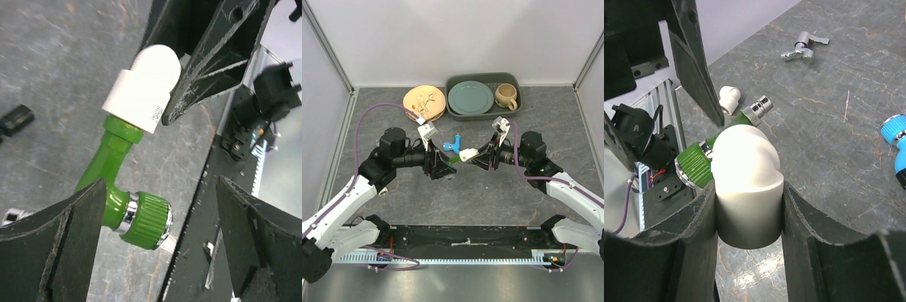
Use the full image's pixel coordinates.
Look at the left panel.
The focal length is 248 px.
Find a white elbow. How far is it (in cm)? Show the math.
Position in the image: (142, 88)
Opposite edges: (121, 71), (170, 95)
Span in the image = √((170 − 121)² + (95 − 71)²) = 55 px
Physical span ≈ 3.4 cm
Distance = focal length × physical span ÷ span in the image = 248 × 3.4 ÷ 55 = 15.3 cm
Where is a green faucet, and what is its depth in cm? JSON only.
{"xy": [113, 160], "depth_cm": 15.7}
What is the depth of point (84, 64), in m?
0.430
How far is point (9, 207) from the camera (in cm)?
30.8
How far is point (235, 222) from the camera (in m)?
0.110
